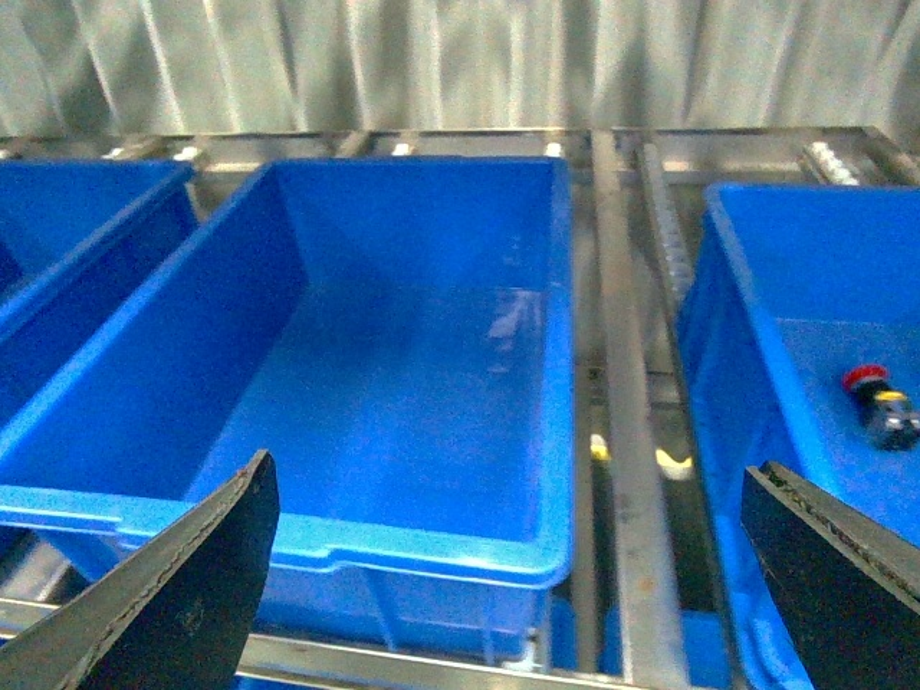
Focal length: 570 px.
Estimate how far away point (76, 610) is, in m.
0.07
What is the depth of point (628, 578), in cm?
39.7
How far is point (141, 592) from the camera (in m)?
0.07
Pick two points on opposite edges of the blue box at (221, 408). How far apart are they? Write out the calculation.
True size ≈ 35.9 cm
Endpoints: (26, 408), (571, 408)
Size in the image = 571 - 26 = 545 px
